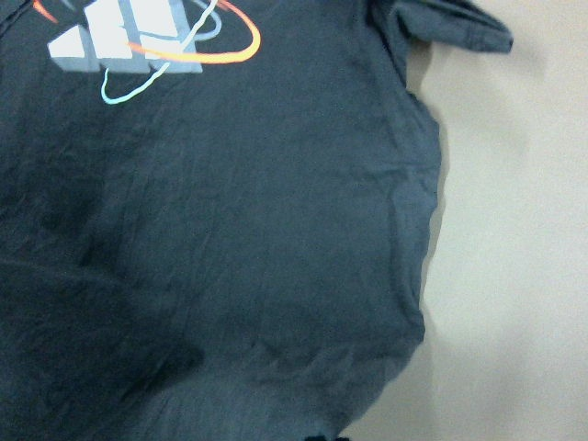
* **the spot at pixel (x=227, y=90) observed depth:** 39.3 cm
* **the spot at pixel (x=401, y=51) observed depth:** 36.0 cm
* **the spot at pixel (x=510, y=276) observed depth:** 31.4 cm
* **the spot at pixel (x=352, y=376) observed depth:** 31.7 cm
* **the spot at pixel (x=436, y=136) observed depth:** 34.4 cm
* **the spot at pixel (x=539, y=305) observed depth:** 30.6 cm
